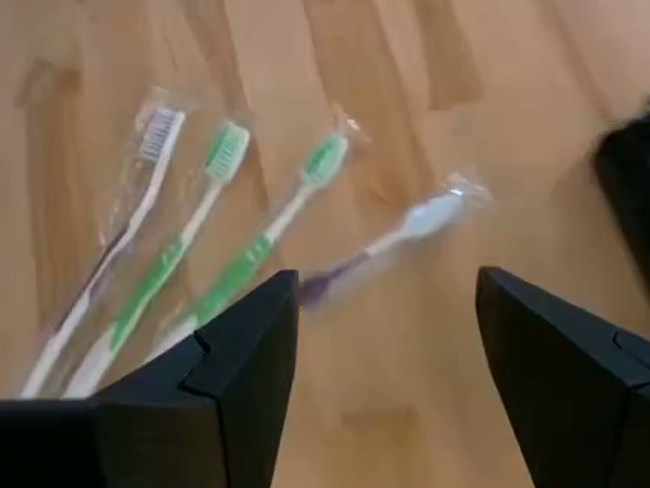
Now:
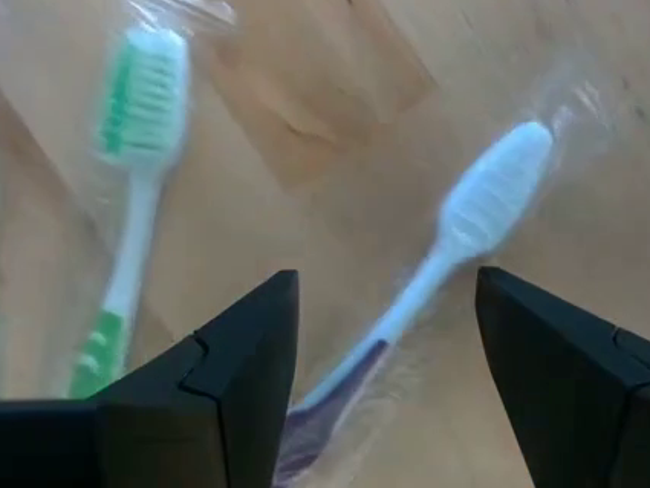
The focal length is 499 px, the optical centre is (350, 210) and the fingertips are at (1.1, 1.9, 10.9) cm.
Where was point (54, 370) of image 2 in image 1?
[230, 255]
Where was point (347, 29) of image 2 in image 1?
[410, 160]
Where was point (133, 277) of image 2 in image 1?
[282, 227]
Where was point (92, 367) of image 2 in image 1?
[250, 259]
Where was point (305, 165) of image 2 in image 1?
[373, 210]
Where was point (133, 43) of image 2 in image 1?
[329, 137]
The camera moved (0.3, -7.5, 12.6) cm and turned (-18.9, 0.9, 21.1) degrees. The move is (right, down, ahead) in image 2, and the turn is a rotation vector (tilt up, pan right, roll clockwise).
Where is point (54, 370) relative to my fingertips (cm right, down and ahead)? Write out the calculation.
Match in image 1: (230, 255)
Lens distortion: small
Corrected for the turn = (230, 255) rotated by (18.9, -0.9, -21.1) degrees = (215, 135)
Parallax in y = 135 - 370 = -235 px
Pixels from centre = 135 - 210 = -75 px
Depth = (focal length * move down - pixels from centre * move ahead) / parallax = (499 * (-7.5) - (-75) * 12.6) / (-235) = (-3742.5 - (-945)) / (-235) = -2797.5 / (-235) = 11.9 cm
Right of the camera ≈ -7.2 cm
Down from the camera ≈ 3.9 cm
Offset = (right, down, depth) - fingertips = (-7.2, 3.9, 11.9) - (1.1, 1.9, 10.9) = (-8.3, 2.0, 1.0) cm
Between the fingers? no
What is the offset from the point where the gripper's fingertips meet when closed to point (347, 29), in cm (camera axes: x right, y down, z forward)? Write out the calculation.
Match in image 1: (410, 160)
Lens distortion: small
Corrected for the turn = (410, 160) rotated by (18.9, -0.9, -21.1) degrees = (351, -34)
Parallax in y = -34 - 29 = -63 px
Pixels from centre = -34 - 210 = -244 px
Depth = (focal length * move down - pixels from centre * move ahead) / parallax = (499 * (-7.5) - (-244) * 12.6) / (-63) = (-3742.5 - (-3074.4)) / (-63) = -668.1 / (-63) = 10.6 cm
Right of the camera = (x - centre x) * depth / focal length = (347 - 350) * 10.6 / 499 = -0.1 cm
Down from the camera = (y - centre y) * depth / focal length = (29 - 210) * 10.6 / 499 = -3.8 cm
Offset = (right, down, depth) - fingertips = (-0.1, -3.8, 10.6) - (1.1, 1.9, 10.9) = (-1.2, -5.7, -0.3) cm
Between the fingers? no
